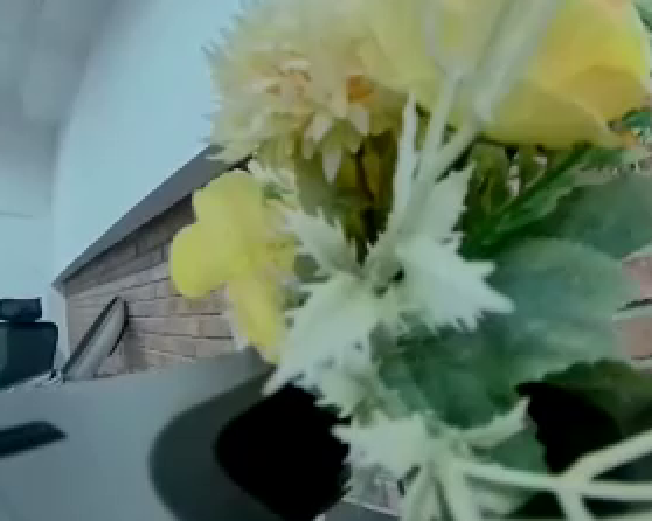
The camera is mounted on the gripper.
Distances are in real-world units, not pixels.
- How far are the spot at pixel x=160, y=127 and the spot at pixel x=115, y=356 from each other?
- 54.0 in.
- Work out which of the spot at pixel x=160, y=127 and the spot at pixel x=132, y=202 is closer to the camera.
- The spot at pixel x=160, y=127.
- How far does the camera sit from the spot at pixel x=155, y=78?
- 34.0 in.
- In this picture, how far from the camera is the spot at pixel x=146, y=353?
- 53.5 in.
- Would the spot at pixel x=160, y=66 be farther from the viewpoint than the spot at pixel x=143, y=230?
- No.
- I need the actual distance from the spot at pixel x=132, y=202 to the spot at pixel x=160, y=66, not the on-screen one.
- 15.2 in.
